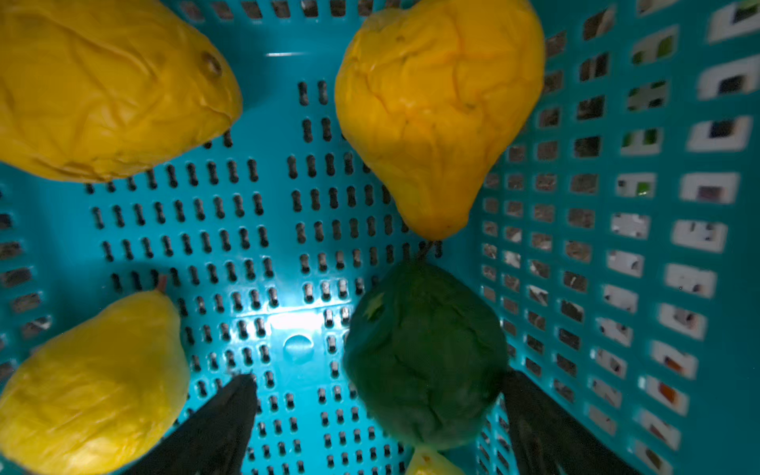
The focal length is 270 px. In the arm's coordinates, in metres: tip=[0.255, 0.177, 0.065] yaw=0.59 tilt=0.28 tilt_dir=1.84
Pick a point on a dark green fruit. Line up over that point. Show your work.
Dark green fruit: at (425, 353)
Going straight down, the gripper lands at: (376, 386)
Error right in the picture ≈ 0.017 m
Error up in the picture ≈ 0.013 m
Picture right, in the arm's axes = (cos(yaw), sin(yaw)) = (cos(0.59), sin(0.59)) = (0.831, 0.556)
Picture up, in the arm's axes = (-sin(yaw), cos(yaw)) = (-0.556, 0.831)
Move = error right × picture right + error up × picture up = 0.017 × (0.831, 0.556) + 0.013 × (-0.556, 0.831) = (0.007, 0.020) m
Target = tip + move = (0.255, 0.177) + (0.007, 0.020) = (0.262, 0.197) m
Distance to move = √(0.007² + 0.020²) = 0.021 m
Lined up before the move (within 0.02 m)? 0.021 ≥ 0.02, so no
